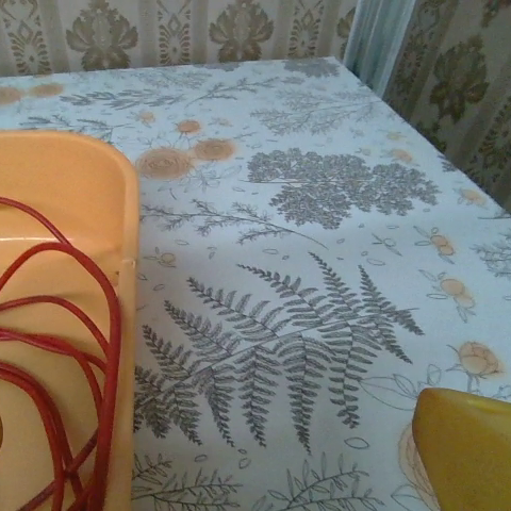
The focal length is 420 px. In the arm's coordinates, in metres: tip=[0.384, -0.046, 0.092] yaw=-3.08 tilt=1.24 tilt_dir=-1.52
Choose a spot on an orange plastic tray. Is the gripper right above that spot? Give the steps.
Orange plastic tray: pixel (75, 178)
Where the gripper would land: below the picture
Gap right in the picture ≈ -0.060 m
Gap up in the picture ≈ 0.126 m
Picture right, in the arm's axes = (cos(yaw), sin(yaw)) = (cos(-3.08), sin(-3.08)) = (-0.998, -0.062)
Picture up, in the arm's axes = (-sin(yaw), cos(yaw)) = (0.062, -0.998)
Move = gap right * picture right + gap up * picture up = -0.060 * (-0.998, -0.062) + 0.126 * (0.062, -0.998) = (0.068, -0.122) m
Goal = tip + move = (0.384, -0.046) + (0.068, -0.122) = (0.452, -0.168) m
Length of the move = sqrt(0.068^2 + (-0.122)^2) = 0.140 m
Lined up (within 0.02 m)? 0.140 >= 0.02, so no
